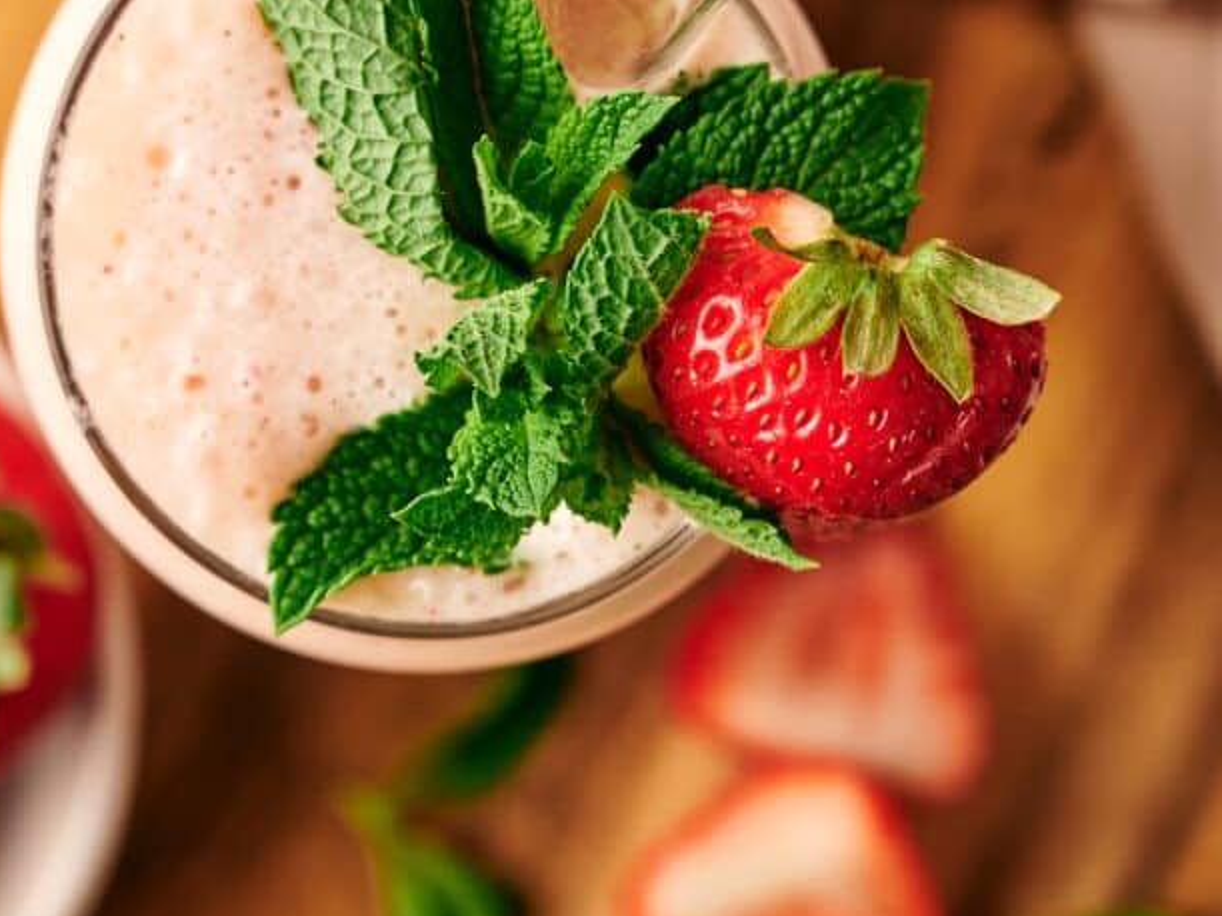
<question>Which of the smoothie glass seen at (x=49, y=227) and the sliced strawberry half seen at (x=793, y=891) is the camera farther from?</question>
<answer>the sliced strawberry half</answer>
